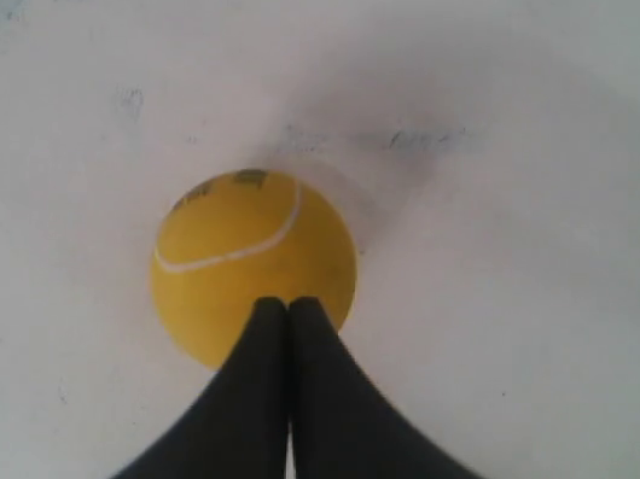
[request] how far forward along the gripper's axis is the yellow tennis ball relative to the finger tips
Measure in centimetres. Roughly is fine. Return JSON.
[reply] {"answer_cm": 4}
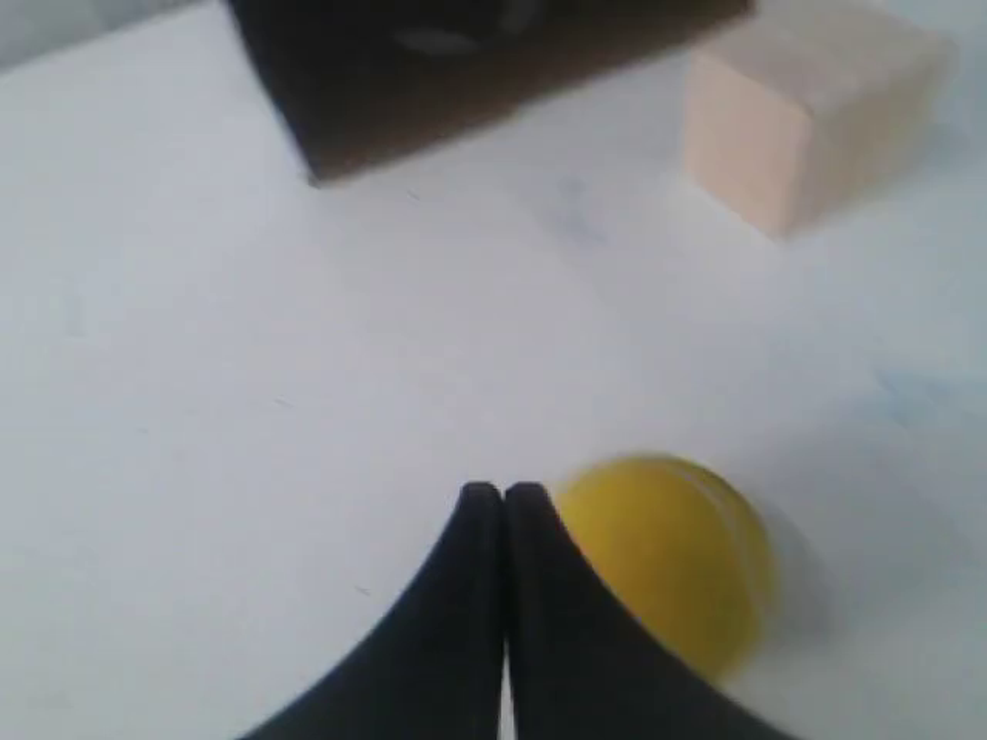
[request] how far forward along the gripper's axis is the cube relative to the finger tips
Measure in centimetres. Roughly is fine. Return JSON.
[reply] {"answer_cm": 15}
